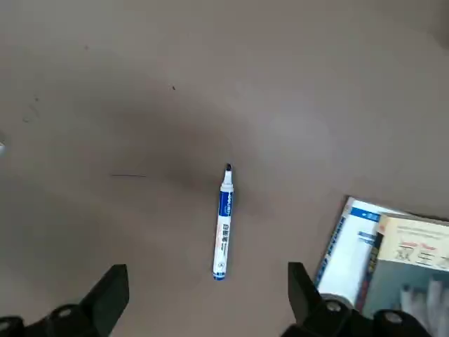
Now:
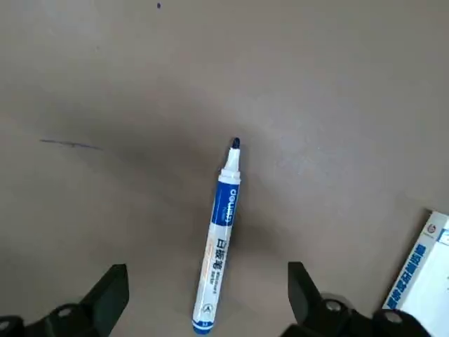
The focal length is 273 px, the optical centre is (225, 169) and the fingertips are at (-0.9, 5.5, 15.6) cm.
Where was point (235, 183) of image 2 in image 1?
[230, 191]
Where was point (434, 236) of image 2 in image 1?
[349, 211]
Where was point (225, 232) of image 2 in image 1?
[227, 219]
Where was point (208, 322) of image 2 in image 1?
[222, 272]
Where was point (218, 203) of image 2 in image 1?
[221, 204]
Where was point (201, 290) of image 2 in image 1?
[216, 254]
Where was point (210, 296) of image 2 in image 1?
[222, 257]
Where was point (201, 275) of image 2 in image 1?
[215, 246]
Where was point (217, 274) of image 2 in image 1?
[224, 245]
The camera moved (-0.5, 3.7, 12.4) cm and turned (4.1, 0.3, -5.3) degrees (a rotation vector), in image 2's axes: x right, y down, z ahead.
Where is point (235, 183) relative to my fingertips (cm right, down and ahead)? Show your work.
In image 1: (230, 191)
Lens distortion: small
With the camera's turn undone = (230, 191) rotated by (-4.1, -0.3, 5.3) degrees = (226, 211)
Parallax in y = 211 − 183 = 28 px
Pixels from centre = 211 − 169 = 42 px
Depth = (focal length × move down − pixels from centre × move ahead) / parallax = (273 × 3.7 − 42 × 12.4) / 28 = (1010.1 − 520.8) / 28 = 489.3 / 28 = 17.5 cm
Right of the camera = (x − centre x) × depth / focal length = (235 − 225) × 17.5 / 273 = 0.6 cm
Down from the camera = (y − centre y) × depth / focal length = (183 − 169) × 17.5 / 273 = 0.9 cm
From the fingertips = (right, down, depth) − fingertips = (0.6, 0.9, 17.5) − (-0.9, 5.5, 15.6) = (1.5, -4.6, 1.9) cm
Between the fingers? no
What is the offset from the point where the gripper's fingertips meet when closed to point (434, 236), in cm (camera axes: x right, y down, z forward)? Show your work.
In image 1: (349, 211)
Lens distortion: small
With the camera's turn undone = (349, 211) rotated by (-4.1, -0.3, 5.3) degrees = (344, 243)
Parallax in x = 344 − 434 = -90 px
Pixels from centre = 344 − 225 = 119 px
Depth = (focal length × move right − pixels from centre × move ahead) / parallax = (273 × (-0.5) − 119 × 12.4) / (-90) = (-136.5 − 1475.6) / (-90) = -1612.1 / (-90) = 17.9 cm
Right of the camera ≈ 13.9 cm
Down from the camera ≈ 4.4 cm
From the fingertips = (right, down, depth) − fingertips = (13.9, 4.4, 17.9) − (-0.9, 5.5, 15.6) = (14.8, -1.1, 2.3) cm
Between the fingers? no
